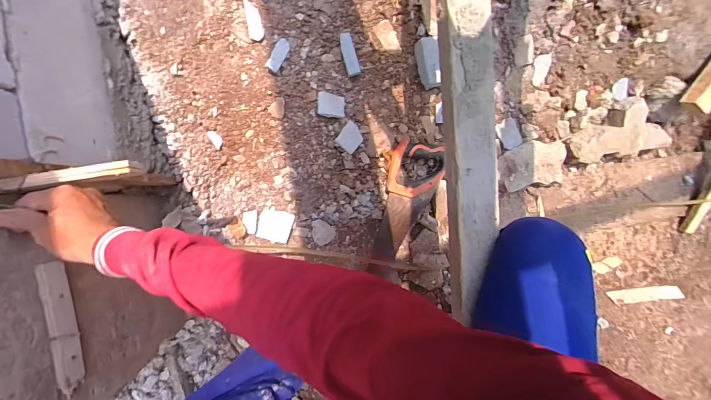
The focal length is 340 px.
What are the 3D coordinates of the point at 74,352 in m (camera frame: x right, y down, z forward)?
(-0.353, 0.191, 0.425)

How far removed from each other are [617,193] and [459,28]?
74.4cm

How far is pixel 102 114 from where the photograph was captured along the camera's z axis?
58.7 cm

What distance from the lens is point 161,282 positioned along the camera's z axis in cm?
33.9

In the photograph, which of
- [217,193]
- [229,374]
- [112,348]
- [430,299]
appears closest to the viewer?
[112,348]

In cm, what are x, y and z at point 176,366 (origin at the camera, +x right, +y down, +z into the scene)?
(-42.7, 39.8, 80.9)

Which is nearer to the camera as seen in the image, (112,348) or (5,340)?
(5,340)

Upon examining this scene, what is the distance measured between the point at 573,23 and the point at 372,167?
571 millimetres

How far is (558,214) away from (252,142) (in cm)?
79.4

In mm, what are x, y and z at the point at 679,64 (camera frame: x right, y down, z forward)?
(781, -326, 815)

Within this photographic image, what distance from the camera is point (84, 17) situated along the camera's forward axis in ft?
1.89

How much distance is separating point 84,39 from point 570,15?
98.0 centimetres

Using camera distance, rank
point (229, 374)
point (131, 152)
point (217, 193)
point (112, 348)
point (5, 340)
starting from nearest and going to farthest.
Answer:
point (5, 340)
point (112, 348)
point (229, 374)
point (131, 152)
point (217, 193)

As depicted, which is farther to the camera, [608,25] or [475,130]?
[608,25]

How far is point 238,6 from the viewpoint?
2.199 feet

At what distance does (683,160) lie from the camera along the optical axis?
3.017 feet

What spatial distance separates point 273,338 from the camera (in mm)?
308

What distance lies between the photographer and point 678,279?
2.900ft

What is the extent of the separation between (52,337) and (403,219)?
0.64 m

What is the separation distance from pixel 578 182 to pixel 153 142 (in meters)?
1.04

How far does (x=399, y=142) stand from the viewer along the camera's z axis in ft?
2.58

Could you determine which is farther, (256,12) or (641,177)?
(641,177)

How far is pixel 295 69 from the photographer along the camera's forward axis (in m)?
0.72
